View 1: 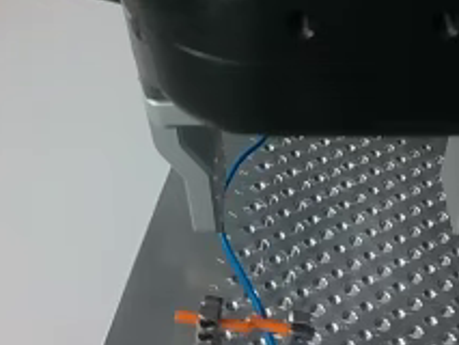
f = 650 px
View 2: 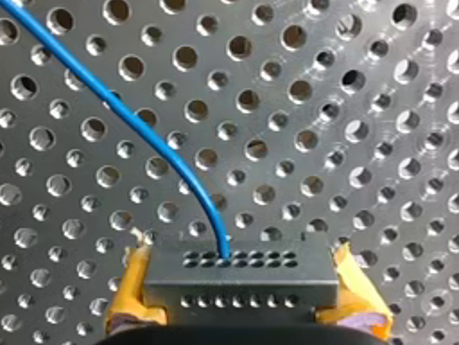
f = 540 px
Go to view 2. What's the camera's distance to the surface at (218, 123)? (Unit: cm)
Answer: That's 21 cm.
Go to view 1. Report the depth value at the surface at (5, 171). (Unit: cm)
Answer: Approximately 46 cm.
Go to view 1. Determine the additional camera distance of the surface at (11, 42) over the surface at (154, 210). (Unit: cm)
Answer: Around 13 cm, I think.
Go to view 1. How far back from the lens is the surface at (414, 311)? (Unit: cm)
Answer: Its depth is about 39 cm.
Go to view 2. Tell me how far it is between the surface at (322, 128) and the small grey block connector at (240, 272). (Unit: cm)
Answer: Around 10 cm, point to point.
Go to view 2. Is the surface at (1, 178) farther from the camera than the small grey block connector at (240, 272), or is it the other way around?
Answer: The surface at (1, 178) is further away.
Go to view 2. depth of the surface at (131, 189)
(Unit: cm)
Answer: That's 22 cm.
